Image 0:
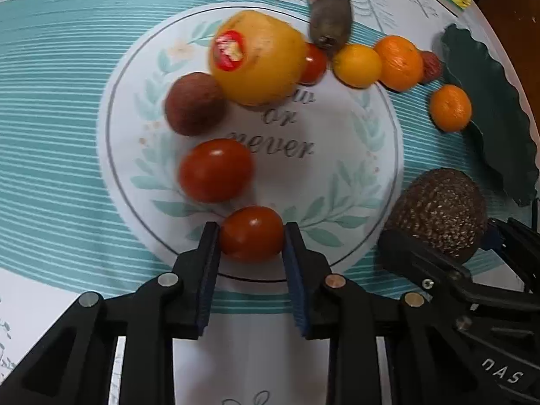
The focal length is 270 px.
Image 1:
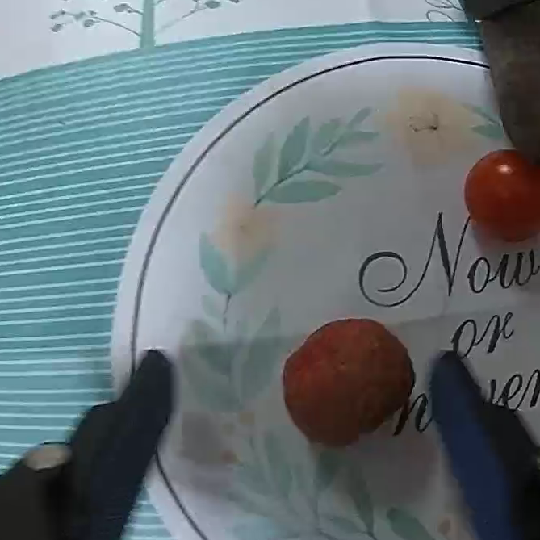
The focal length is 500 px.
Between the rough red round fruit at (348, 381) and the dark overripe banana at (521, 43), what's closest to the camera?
the rough red round fruit
